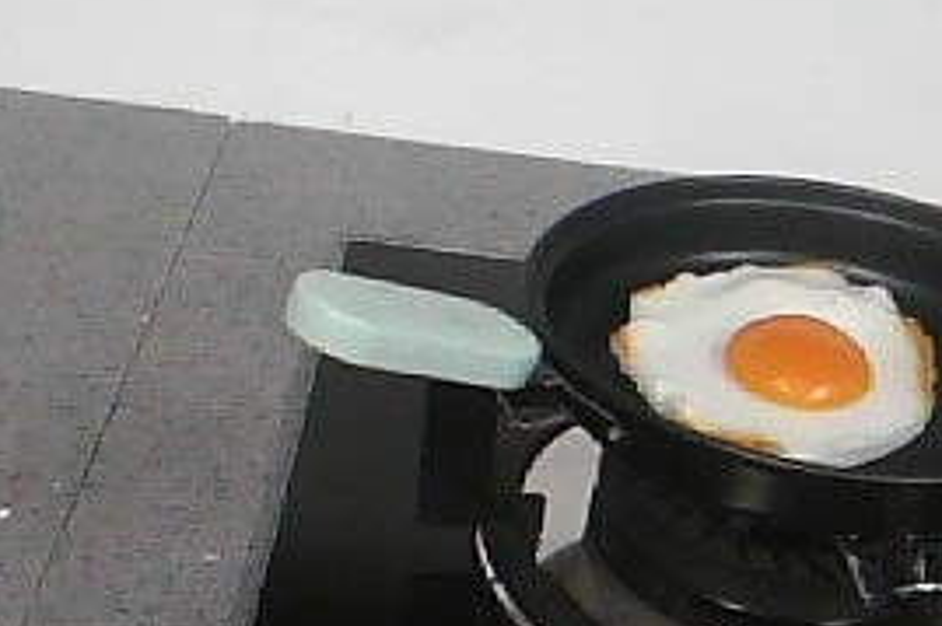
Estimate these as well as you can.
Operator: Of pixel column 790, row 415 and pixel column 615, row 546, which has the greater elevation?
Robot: Pixel column 790, row 415.
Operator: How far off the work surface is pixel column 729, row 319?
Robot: 7.8cm.
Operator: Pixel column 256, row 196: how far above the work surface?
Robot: 0.0cm.
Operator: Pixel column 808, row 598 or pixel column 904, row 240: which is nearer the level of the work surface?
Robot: Pixel column 808, row 598.
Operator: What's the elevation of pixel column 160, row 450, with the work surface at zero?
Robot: 0.0cm.
